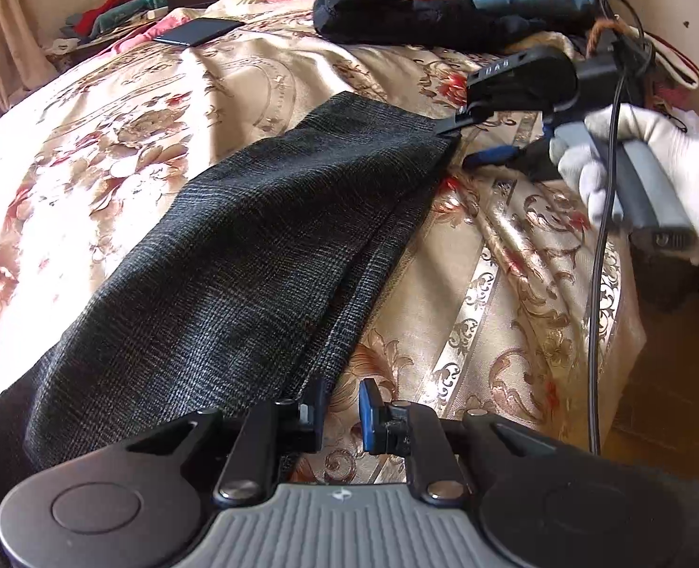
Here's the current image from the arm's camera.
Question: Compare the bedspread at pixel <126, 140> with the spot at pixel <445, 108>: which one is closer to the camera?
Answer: the bedspread at pixel <126, 140>

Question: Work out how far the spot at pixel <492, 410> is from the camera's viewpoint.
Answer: 6.4 in or so.

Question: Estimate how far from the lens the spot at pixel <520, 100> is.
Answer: 8.7 in from the camera.

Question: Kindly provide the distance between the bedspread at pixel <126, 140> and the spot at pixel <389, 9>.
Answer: Just about 18.3 in.

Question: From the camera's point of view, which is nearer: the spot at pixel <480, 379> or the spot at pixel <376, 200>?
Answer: The spot at pixel <480, 379> is in front.

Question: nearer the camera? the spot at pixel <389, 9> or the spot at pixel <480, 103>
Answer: That would be the spot at pixel <480, 103>.

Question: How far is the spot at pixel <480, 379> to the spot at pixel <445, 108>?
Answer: Close to 14.4 in.

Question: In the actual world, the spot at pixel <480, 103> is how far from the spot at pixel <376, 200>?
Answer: About 4.6 in apart.

